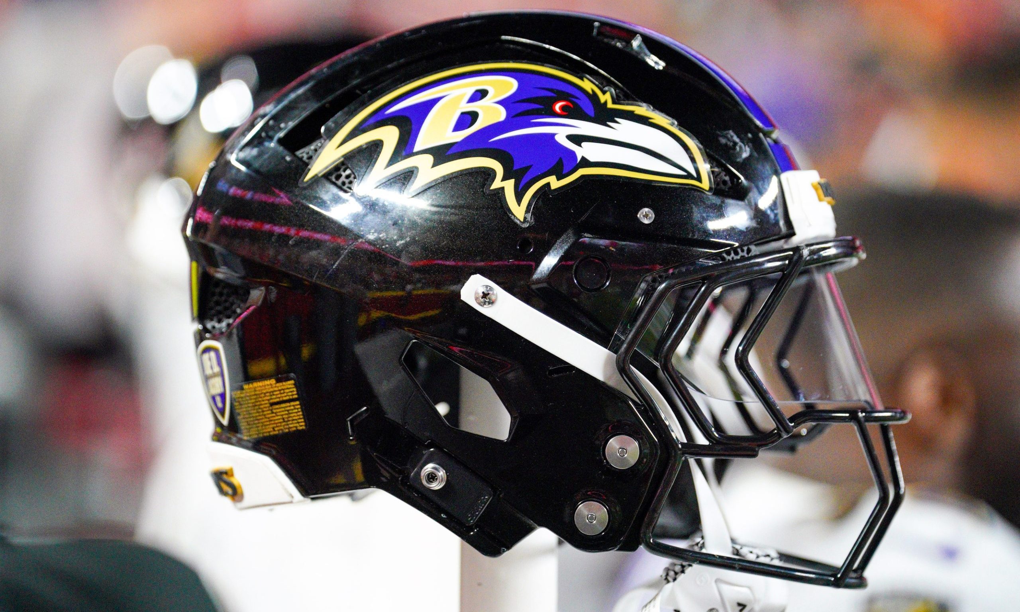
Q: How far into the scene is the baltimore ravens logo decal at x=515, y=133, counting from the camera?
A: approx. 410 millimetres
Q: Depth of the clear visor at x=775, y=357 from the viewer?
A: approx. 515 millimetres
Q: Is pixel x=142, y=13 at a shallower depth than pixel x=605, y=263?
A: no
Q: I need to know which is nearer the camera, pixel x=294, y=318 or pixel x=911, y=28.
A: pixel x=294, y=318
